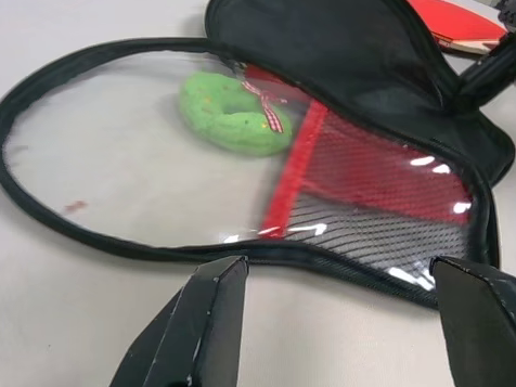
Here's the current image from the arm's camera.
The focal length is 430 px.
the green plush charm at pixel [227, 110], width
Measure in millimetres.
69 millimetres
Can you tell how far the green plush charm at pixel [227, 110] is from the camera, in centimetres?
25.7 centimetres
